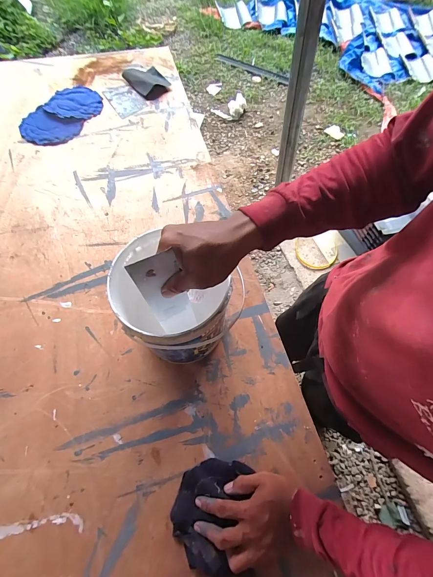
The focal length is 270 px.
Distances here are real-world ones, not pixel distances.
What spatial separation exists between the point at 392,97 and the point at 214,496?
278.1 cm

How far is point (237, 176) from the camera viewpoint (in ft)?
5.771

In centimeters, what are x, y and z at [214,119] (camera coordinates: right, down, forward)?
(-1.6, -124.4, 201.7)

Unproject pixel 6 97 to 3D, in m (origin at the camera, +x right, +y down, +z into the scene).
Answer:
(-0.644, -0.587, 0.841)

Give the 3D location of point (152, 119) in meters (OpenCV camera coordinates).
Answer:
(-0.191, -0.508, 0.823)

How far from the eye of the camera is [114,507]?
1.425ft

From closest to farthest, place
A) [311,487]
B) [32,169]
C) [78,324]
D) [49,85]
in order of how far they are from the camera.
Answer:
[311,487] < [78,324] < [32,169] < [49,85]

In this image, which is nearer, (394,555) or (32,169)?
(394,555)

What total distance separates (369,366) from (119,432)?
41.7 cm

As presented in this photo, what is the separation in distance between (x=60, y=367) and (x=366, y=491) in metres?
1.234

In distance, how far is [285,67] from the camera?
7.429 feet

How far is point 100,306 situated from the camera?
1.890 feet

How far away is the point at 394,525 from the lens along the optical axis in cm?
102.5

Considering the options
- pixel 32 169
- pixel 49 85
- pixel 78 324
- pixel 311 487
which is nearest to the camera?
pixel 311 487

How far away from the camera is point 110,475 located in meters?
0.453

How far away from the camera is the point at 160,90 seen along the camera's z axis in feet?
2.851

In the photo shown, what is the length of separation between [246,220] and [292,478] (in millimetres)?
424

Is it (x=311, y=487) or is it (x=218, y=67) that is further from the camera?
(x=218, y=67)

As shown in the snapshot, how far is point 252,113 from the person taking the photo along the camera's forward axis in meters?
2.038

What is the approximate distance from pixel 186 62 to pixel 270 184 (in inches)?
56.82

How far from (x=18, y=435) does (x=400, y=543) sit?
57.5cm

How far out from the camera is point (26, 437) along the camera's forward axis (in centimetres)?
47.5

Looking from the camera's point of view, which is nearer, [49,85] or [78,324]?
[78,324]
